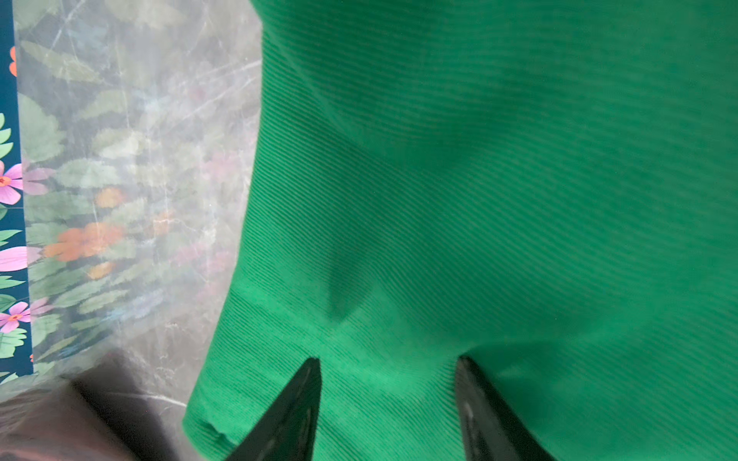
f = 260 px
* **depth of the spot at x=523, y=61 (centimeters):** 6.6
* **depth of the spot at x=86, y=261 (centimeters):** 23.1
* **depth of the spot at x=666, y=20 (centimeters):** 5.6
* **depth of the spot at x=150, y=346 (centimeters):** 20.9
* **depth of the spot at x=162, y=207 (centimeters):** 16.0
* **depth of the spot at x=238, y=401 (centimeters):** 14.6
